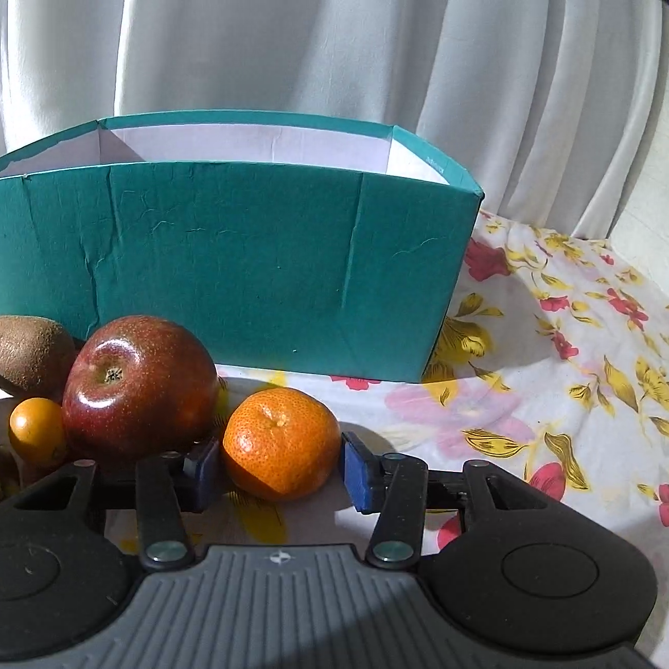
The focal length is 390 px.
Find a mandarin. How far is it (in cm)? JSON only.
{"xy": [281, 437], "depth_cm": 11.8}
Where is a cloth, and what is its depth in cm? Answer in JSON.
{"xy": [536, 93], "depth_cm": 31.3}
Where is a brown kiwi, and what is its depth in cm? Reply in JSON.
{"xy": [24, 356], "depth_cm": 16.1}
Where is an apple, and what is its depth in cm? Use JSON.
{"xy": [141, 384], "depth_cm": 12.7}
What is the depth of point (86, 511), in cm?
6.5
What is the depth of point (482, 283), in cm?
29.2
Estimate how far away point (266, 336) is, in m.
0.19
